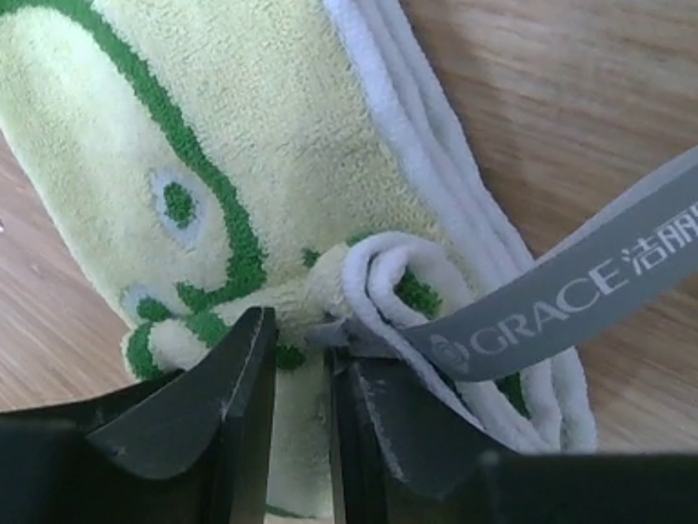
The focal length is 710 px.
- Is the point at (x=438, y=70) nearer the camera than the pale yellow towel located at (x=148, y=79), or is it the reverse?
- the point at (x=438, y=70)
- How distant is the point at (x=357, y=208) from the pale yellow towel located at (x=148, y=79)?
- 5.8 cm
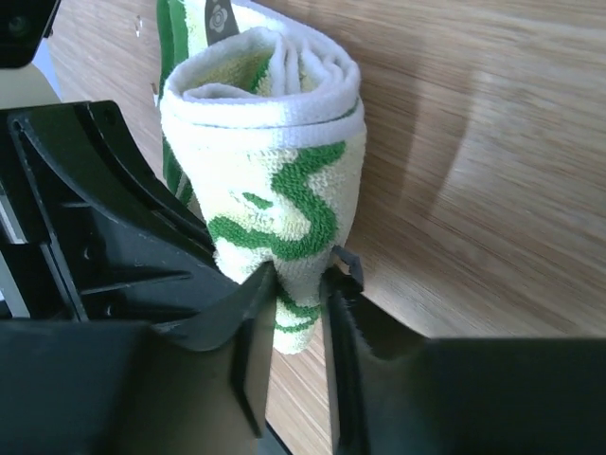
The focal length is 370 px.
- Is the point at (x=31, y=167) nearer the camera than the towel located at (x=275, y=161), or is it the reverse?
- the towel located at (x=275, y=161)
- How distant is the towel located at (x=275, y=161) from the point at (x=31, y=167)?
- 10.6 cm
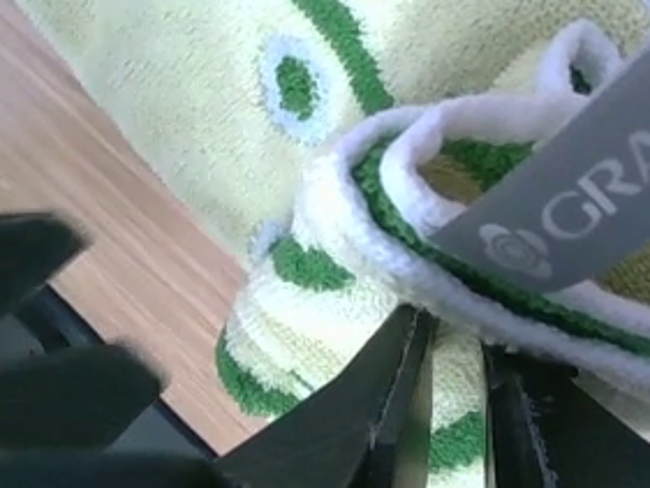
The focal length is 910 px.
- Is the point at (x=220, y=112) nearer the camera than the point at (x=327, y=239), or is it the reverse?
- the point at (x=327, y=239)
- How distant is the point at (x=646, y=297) from the point at (x=3, y=299)?
- 14.5 cm
